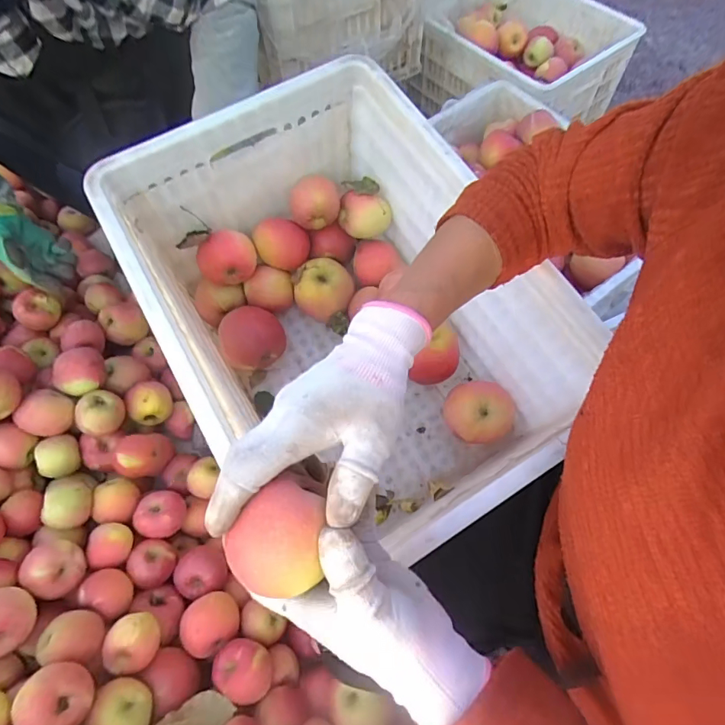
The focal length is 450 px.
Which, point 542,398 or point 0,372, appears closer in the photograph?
point 542,398

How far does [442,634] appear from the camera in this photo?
0.882 feet

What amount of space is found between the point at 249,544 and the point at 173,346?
21.9cm

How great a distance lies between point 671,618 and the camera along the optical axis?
0.650ft

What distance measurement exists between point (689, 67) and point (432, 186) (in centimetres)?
180.1

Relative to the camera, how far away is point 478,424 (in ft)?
1.907

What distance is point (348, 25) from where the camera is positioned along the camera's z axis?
874 millimetres

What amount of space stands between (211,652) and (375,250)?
65.5cm

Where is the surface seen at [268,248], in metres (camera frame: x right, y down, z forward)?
(-0.131, -0.159, 0.633)

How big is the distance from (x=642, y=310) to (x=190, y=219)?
0.515m

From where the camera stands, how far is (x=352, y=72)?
0.540m

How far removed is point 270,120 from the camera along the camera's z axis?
0.525 meters

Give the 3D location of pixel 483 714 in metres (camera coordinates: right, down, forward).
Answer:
(0.064, 0.185, 0.239)

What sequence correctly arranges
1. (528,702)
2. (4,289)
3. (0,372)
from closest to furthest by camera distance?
(528,702)
(0,372)
(4,289)

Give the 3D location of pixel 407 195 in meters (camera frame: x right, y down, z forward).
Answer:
(0.057, -0.215, 0.584)

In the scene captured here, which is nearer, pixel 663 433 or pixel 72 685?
pixel 663 433

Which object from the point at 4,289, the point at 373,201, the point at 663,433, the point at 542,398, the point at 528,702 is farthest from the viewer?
the point at 4,289

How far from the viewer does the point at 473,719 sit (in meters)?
0.237

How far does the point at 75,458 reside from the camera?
0.793m

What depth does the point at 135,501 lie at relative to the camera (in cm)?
77.6

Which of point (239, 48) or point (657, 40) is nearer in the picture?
point (239, 48)

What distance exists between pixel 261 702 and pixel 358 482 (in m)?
0.616

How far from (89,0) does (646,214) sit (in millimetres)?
763
